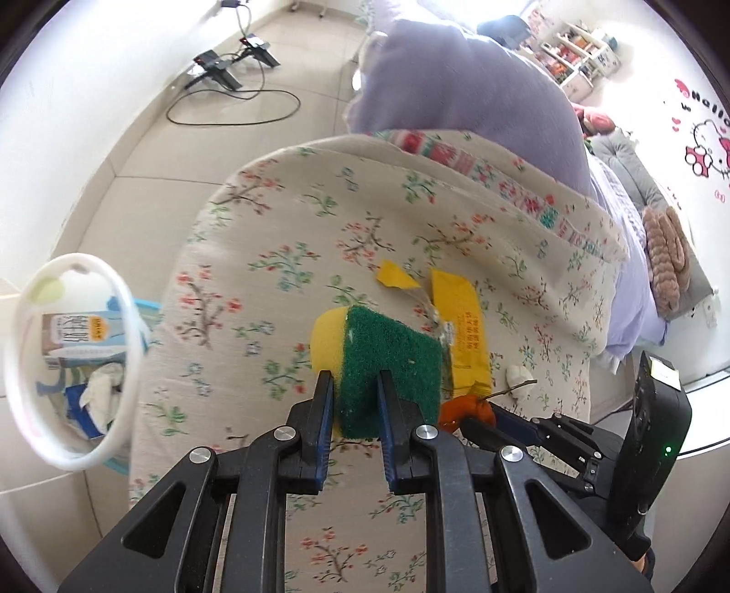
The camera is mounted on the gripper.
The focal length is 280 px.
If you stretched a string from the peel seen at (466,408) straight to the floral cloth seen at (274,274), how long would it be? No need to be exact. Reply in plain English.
Just about 17 cm.
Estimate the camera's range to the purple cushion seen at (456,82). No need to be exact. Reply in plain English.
15 cm or so.
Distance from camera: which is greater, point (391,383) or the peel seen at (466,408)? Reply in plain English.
The peel seen at (466,408) lies farther out.
